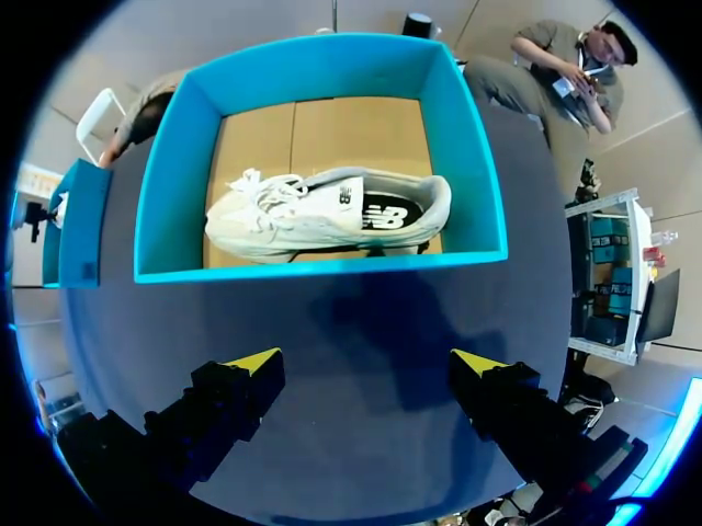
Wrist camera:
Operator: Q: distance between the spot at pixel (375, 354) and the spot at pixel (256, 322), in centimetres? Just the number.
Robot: 17.4
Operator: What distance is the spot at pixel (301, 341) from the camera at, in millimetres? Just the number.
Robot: 298
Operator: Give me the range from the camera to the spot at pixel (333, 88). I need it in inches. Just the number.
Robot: 11.1
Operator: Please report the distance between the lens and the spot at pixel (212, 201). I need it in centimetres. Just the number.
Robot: 28.9
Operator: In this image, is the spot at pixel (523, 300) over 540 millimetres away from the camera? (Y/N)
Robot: N
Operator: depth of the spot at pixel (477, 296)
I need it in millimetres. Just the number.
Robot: 317
